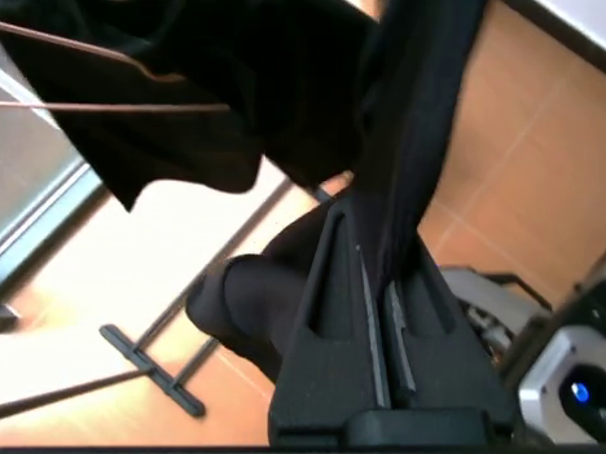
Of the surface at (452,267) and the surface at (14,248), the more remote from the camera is the surface at (14,248).
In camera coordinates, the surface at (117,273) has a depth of 1.39m.
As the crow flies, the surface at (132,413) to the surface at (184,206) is 0.66m.
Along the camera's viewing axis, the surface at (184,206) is 1.43m out.
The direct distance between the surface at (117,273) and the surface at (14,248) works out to 0.31m.
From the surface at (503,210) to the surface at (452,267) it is 0.40m.
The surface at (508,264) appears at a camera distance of 1.32m.
